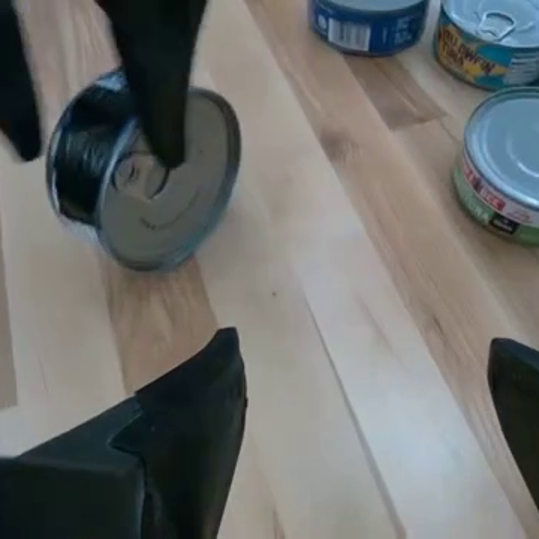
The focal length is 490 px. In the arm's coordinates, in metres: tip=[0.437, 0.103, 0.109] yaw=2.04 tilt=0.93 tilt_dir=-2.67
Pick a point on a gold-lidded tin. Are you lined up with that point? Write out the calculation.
Gold-lidded tin: at (145, 208)
Where the gripper would land if lowered vertically: (355, 456)
Error right in the image ~ -0.088 m
Error up in the image ~ 0.088 m
Image right, in the arm's axes = (cos(yaw), sin(yaw)) = (cos(2.04), sin(2.04)) = (-0.452, 0.892)
Image up, in the arm's axes = (-sin(yaw), cos(yaw)) = (-0.892, -0.452)
Move = error right * image right + error up * image up = -0.088 * (-0.452, 0.892) + 0.088 * (-0.892, -0.452) = (-0.039, -0.118) m
Target = tip + move = (0.437, 0.103) + (-0.039, -0.118) = (0.398, -0.015) m
Length of the move = sqrt((-0.039)**2 + (-0.118)**2) = 0.124 m
Lined up (within 0.02 m)? 0.124 >= 0.02, so no
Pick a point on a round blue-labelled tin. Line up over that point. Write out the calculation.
Round blue-labelled tin: at (366, 27)
Where the gripper would land if lowered vertically: (355, 456)
Error right in the image ~ 0.014 m
Error up in the image ~ 0.257 m
Image right, in the arm's axes = (cos(yaw), sin(yaw)) = (cos(2.04), sin(2.04)) = (-0.452, 0.892)
Image up, in the arm's axes = (-sin(yaw), cos(yaw)) = (-0.892, -0.452)
Move = error right * image right + error up * image up = 0.014 * (-0.452, 0.892) + 0.257 * (-0.892, -0.452) = (-0.236, -0.104) m
Target = tip + move = (0.437, 0.103) + (-0.236, -0.104) = (0.201, -0.001) m
Length of the move = sqrt((-0.236)**2 + (-0.104)**2) = 0.258 m
Lined up to begin with (within 0.02 m)? 0.258 >= 0.02, so no
